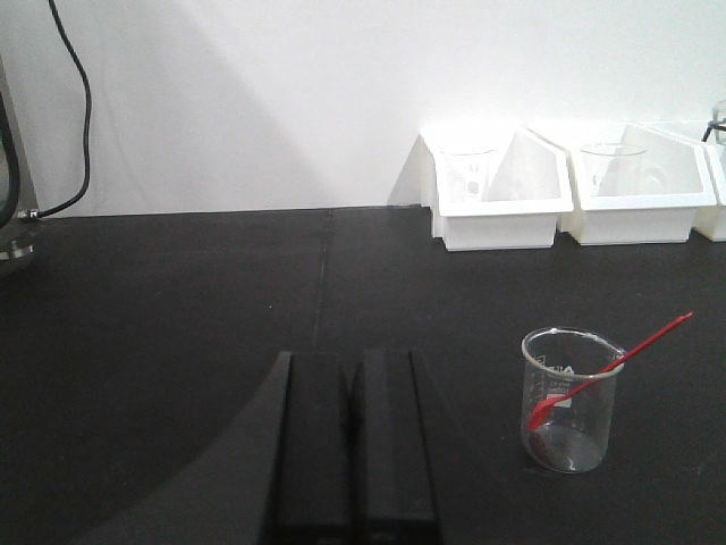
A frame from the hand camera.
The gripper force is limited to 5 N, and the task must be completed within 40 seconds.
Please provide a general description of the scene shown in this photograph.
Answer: A clear beaker holding a red spoon-like utensil stands on a black work surface, with dark gripper fingers visible in the lower foreground. White open-fronted bins are lined up at the back right against a white wall, and clear vessels are visible in them. A black cable hangs at the left side.
Range to pixel (345, 399), in cm? Round it. Number only.
Answer: 10
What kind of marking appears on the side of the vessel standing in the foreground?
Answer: White printed markings
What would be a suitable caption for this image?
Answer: Beaker with red utensil on a black bench
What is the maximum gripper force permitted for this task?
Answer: 5 N
